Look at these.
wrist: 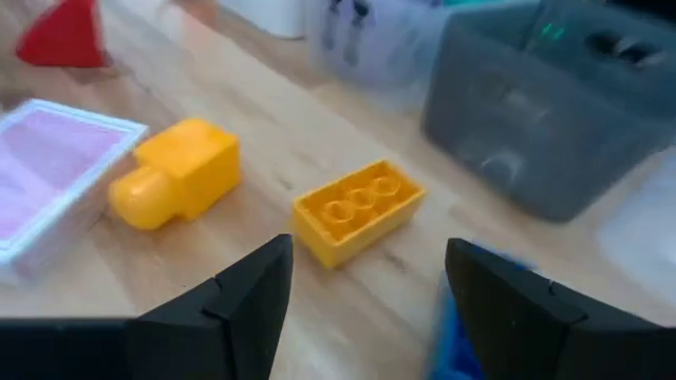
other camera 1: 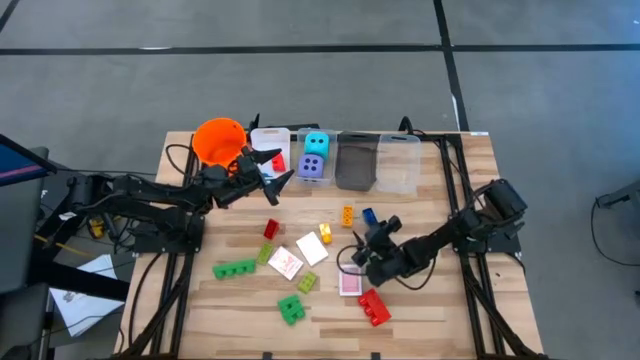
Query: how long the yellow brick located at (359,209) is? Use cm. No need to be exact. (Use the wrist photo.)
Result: 7 centimetres
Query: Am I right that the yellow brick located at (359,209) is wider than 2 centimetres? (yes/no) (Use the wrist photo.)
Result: yes
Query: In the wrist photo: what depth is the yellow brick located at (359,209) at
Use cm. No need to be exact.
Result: 17 centimetres
